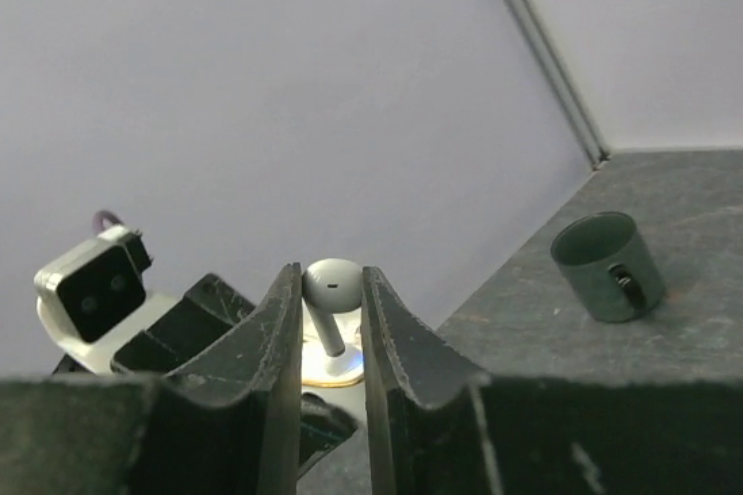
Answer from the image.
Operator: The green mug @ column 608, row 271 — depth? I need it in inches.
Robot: 20.4 inches
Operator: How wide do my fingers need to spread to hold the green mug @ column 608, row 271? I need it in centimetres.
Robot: 8.0 centimetres
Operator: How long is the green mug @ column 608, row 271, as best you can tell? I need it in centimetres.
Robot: 11.8 centimetres
